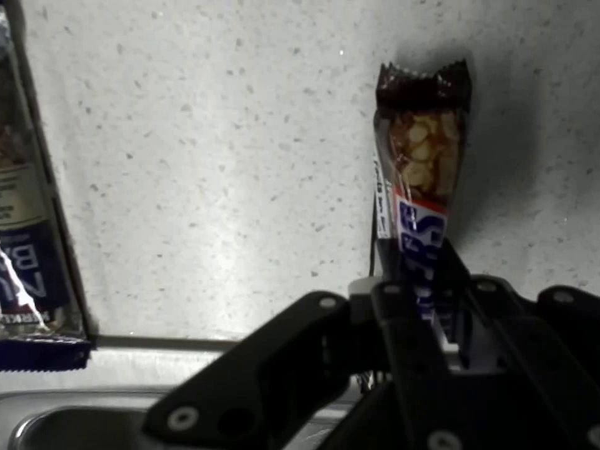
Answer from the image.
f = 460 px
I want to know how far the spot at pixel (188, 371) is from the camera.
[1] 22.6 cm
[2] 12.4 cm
[1]
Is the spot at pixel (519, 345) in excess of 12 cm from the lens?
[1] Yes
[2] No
[2]
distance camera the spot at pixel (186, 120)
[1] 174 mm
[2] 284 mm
[1]
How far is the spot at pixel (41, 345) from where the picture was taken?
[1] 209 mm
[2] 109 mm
[1]
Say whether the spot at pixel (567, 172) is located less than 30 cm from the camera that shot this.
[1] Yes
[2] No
[1]
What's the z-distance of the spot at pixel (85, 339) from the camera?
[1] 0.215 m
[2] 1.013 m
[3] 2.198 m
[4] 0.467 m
[1]
